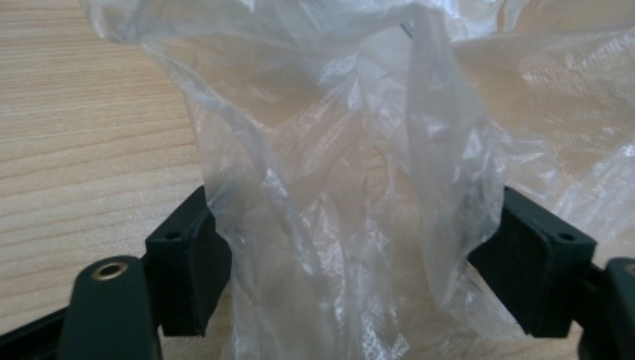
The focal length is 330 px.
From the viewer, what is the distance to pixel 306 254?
88mm

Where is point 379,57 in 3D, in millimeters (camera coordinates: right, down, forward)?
(28, -56, 148)

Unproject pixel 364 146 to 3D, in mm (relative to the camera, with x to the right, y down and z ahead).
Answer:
(16, -12, 114)

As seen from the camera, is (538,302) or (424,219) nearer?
(538,302)

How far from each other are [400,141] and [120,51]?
0.13 meters

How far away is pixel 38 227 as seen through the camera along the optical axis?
107mm

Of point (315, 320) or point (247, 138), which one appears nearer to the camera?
point (315, 320)

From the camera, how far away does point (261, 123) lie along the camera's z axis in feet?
0.39

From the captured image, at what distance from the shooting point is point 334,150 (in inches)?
4.35

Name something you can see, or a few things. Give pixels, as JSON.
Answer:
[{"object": "clear plastic bag", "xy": [337, 186]}]

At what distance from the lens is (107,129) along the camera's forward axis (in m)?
0.13

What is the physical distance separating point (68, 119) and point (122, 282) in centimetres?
10.7

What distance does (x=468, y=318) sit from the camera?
0.274 ft

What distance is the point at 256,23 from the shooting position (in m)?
0.15

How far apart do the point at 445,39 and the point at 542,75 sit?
48mm

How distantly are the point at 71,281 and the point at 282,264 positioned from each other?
2.68 inches

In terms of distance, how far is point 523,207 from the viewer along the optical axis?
0.08 m

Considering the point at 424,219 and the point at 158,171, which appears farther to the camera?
the point at 158,171
